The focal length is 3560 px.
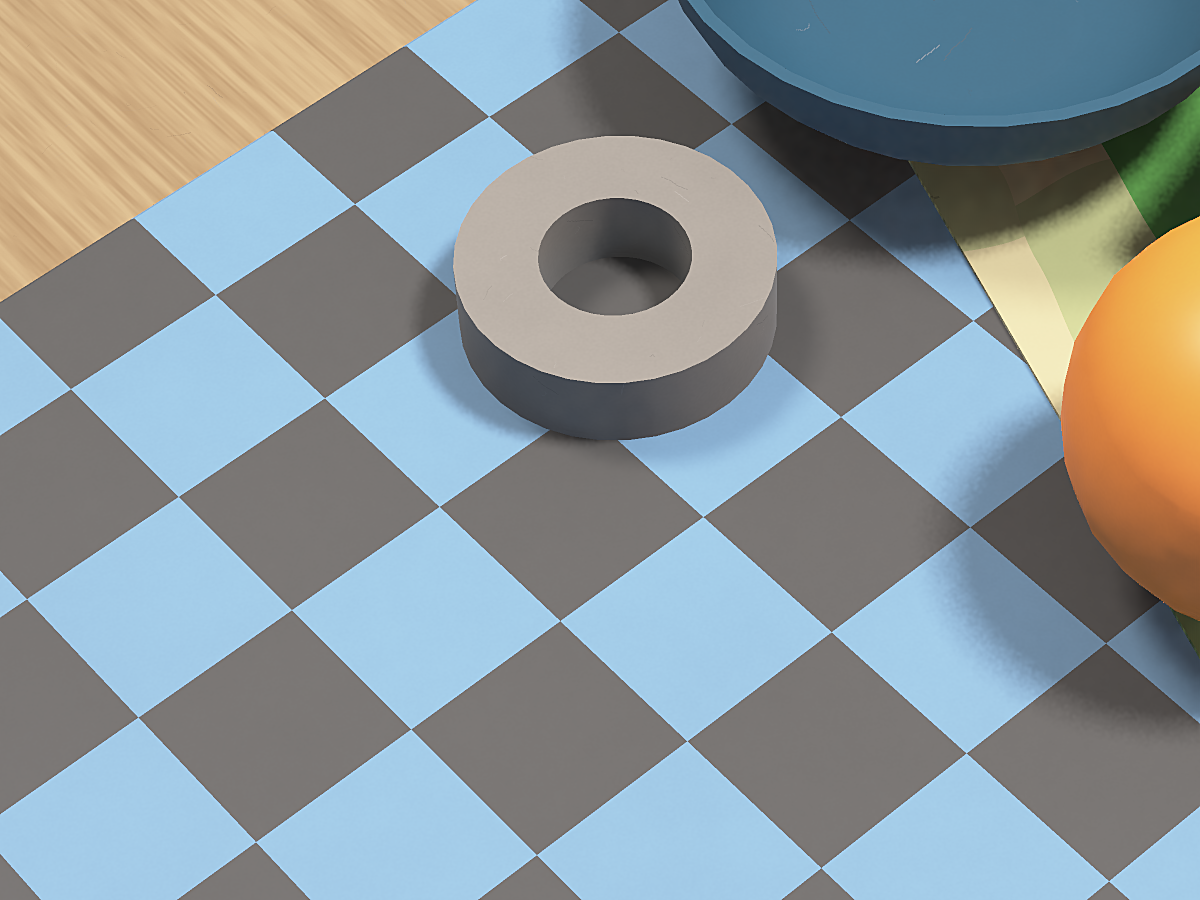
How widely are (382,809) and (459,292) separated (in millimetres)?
115

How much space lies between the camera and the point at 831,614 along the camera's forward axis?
70.4 centimetres

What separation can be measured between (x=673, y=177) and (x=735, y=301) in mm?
36

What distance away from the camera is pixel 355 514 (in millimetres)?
723

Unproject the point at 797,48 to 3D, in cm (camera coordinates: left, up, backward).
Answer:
(-4.4, 8.9, -78.8)

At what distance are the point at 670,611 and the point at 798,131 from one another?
0.13 m

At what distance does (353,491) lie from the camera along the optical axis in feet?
2.38

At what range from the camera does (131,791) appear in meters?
0.69

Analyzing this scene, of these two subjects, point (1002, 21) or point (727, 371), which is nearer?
point (727, 371)

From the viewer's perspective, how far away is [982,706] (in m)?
0.69

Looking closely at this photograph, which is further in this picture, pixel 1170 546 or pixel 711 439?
pixel 711 439

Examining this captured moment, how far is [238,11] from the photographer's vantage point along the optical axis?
208.6 centimetres

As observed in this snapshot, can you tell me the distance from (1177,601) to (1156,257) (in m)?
0.07

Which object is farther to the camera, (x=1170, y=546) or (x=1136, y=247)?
(x=1136, y=247)

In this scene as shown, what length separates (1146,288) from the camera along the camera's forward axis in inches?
26.06

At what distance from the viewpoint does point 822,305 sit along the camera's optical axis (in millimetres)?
752

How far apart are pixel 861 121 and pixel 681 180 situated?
1.65 inches

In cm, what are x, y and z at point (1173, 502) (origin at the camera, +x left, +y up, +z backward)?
(-10.5, -1.0, -65.0)

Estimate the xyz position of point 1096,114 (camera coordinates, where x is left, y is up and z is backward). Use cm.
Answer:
(-10.1, 6.9, -72.7)

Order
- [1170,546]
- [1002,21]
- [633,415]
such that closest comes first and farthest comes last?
[1170,546] < [633,415] < [1002,21]

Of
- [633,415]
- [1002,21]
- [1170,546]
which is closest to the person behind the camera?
[1170,546]

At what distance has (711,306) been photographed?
728mm

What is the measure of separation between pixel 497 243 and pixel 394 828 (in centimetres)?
13.2
